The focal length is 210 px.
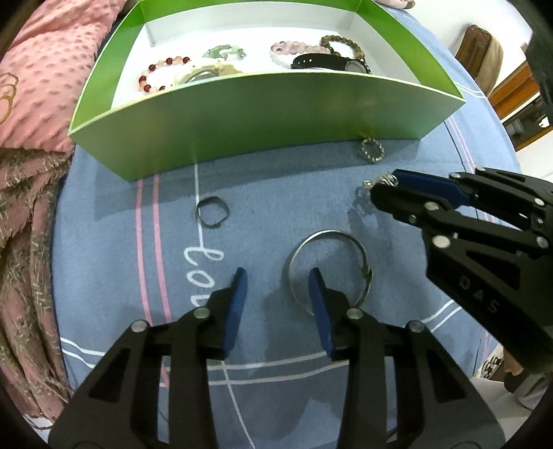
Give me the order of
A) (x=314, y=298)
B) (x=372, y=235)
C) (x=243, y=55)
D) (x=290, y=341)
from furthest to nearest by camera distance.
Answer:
(x=243, y=55) → (x=372, y=235) → (x=290, y=341) → (x=314, y=298)

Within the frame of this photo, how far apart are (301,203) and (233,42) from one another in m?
0.20

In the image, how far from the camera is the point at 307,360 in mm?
123

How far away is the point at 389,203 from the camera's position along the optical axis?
11.6 centimetres

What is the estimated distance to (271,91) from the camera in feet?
0.29

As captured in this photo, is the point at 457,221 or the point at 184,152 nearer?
the point at 457,221

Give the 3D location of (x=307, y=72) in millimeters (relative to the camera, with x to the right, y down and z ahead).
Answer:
(14, -68, 80)

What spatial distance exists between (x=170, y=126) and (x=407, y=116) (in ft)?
0.54

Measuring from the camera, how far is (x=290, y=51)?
17.5cm

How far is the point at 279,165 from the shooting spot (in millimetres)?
148

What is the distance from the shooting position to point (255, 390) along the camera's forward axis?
0.11 meters

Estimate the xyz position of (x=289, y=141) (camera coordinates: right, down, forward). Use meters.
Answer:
(0.010, -0.056, 0.144)

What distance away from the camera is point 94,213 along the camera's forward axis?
124mm

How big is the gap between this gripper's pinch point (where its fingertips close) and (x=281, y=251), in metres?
0.02

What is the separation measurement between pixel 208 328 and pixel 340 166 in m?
0.14

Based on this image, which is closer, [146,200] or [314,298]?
[314,298]

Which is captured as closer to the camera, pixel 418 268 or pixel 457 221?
pixel 457 221

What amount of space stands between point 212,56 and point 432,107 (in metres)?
0.20

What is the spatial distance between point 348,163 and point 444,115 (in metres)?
0.11

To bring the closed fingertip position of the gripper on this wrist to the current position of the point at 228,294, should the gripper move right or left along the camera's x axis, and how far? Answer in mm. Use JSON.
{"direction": "left", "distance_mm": 22}

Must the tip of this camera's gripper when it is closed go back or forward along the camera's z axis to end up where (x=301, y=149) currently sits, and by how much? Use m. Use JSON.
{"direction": "forward", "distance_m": 0.023}

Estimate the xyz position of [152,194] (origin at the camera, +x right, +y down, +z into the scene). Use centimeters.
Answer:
(-8.8, -1.8, 13.3)

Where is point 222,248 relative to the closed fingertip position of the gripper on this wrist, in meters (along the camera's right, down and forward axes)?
(-0.034, -0.017, 0.002)

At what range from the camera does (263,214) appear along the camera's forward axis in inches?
5.52

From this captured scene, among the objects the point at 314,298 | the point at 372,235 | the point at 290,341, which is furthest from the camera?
the point at 372,235

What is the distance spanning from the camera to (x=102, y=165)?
0.433 feet

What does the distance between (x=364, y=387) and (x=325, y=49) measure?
0.26 m
